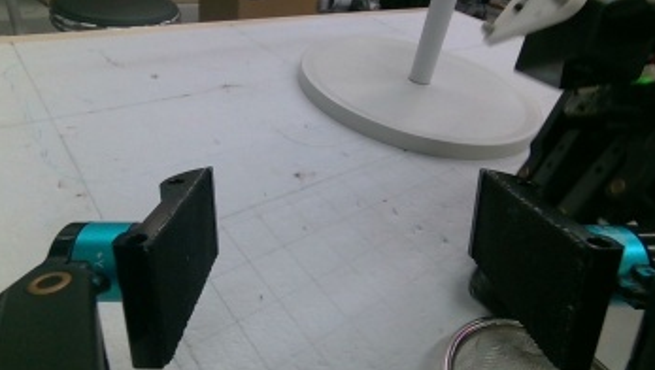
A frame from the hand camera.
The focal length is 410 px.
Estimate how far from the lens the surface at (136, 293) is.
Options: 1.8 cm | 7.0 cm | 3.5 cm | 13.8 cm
7.0 cm
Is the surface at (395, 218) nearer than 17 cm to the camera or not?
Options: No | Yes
No
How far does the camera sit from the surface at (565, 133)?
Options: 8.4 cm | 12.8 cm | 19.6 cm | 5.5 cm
19.6 cm
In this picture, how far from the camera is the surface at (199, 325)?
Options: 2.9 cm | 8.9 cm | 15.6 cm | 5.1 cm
15.6 cm
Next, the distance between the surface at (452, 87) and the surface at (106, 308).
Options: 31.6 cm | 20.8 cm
31.6 cm
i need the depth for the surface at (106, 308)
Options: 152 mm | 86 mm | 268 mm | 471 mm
152 mm
